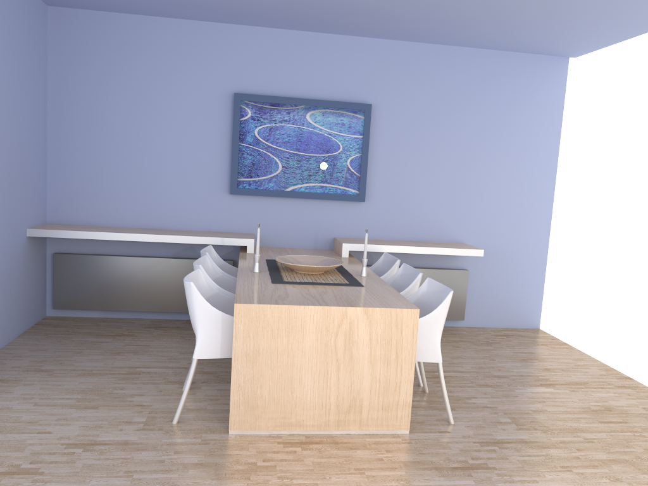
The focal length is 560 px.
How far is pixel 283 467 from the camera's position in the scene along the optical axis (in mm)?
2704

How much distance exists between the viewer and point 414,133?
5.32 metres

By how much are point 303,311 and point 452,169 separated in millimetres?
2973

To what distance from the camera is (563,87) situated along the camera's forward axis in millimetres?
5459

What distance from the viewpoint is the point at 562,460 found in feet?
9.70

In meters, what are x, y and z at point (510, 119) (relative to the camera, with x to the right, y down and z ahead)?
(1.81, -1.19, 5.43)

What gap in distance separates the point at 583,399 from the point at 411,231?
2189 mm

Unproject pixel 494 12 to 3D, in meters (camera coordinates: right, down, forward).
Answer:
(1.27, -1.72, 4.19)

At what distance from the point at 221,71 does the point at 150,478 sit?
3.59 metres

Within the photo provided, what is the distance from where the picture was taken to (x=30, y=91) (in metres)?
4.48

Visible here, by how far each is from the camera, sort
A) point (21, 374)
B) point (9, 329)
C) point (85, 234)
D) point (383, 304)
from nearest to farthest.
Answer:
1. point (383, 304)
2. point (21, 374)
3. point (9, 329)
4. point (85, 234)

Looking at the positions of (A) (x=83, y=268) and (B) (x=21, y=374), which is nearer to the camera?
(B) (x=21, y=374)

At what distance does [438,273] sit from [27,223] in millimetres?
3653

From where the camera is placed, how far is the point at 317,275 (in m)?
3.90

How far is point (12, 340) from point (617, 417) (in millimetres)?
4367

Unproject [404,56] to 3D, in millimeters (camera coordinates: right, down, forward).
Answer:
(750, -1737, 5214)

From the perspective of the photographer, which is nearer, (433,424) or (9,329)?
(433,424)

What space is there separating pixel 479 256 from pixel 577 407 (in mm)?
2098

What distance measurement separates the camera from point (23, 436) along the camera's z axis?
9.34 feet

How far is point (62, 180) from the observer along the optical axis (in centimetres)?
495

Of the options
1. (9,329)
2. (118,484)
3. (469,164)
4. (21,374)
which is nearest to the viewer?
(118,484)

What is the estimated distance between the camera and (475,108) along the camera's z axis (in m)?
5.37

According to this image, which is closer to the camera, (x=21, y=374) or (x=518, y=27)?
(x=21, y=374)
